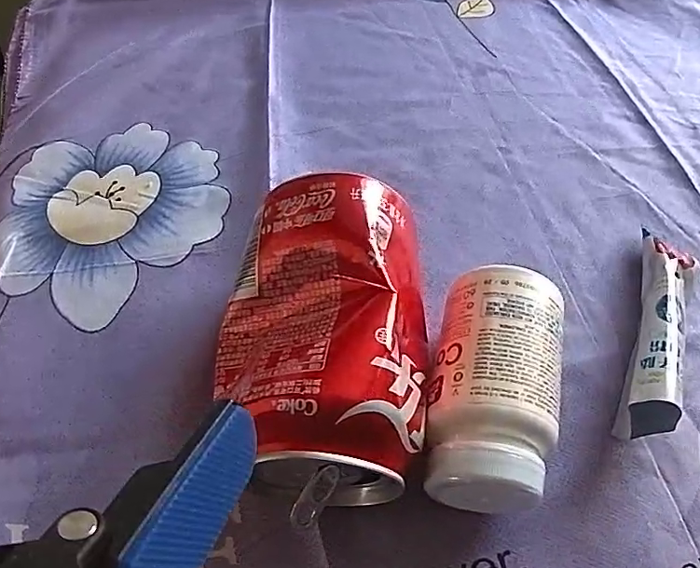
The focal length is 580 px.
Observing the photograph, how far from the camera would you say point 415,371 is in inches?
7.11

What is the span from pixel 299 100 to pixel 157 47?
0.434 feet

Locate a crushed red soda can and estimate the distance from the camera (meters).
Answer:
[324, 331], 0.177 meters

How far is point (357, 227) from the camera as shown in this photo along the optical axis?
192 mm

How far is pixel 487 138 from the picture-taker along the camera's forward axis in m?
0.315

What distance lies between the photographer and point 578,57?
378 mm

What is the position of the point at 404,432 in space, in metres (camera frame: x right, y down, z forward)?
(0.015, 0.043, 0.163)

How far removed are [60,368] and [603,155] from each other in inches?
12.23

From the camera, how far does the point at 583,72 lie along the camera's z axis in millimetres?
365

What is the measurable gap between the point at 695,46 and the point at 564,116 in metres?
0.211

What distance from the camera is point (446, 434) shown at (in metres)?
0.177

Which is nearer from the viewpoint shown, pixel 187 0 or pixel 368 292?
pixel 368 292

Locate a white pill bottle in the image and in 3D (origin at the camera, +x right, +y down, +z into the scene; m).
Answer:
[497,387], at (0.045, 0.033, 0.175)

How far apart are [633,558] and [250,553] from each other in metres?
0.139

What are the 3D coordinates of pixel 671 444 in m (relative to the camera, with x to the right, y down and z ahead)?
(0.129, 0.069, 0.203)

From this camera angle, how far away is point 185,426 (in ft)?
0.701

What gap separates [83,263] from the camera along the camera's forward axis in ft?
0.856

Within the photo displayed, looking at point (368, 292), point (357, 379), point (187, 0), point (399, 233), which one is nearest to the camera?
point (357, 379)

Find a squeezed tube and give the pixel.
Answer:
(660, 341)

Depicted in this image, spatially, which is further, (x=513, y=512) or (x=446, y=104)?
(x=446, y=104)

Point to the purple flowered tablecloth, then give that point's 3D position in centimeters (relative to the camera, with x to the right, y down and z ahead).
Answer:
(529, 89), at (11.5, -12.8, 34.9)
